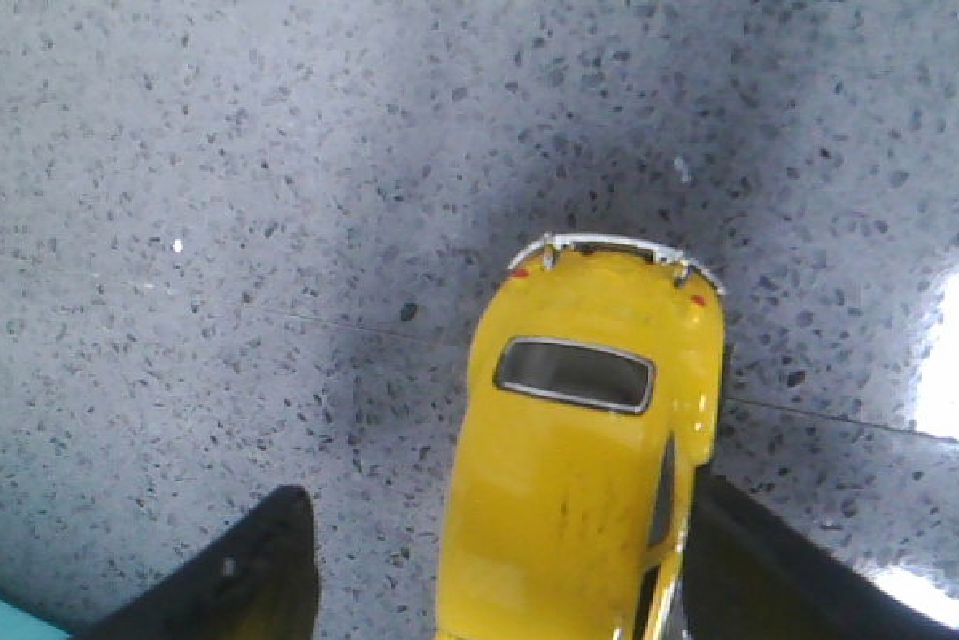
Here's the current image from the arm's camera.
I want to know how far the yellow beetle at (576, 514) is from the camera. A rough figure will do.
Approx. 5 inches
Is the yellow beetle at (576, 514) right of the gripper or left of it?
Right
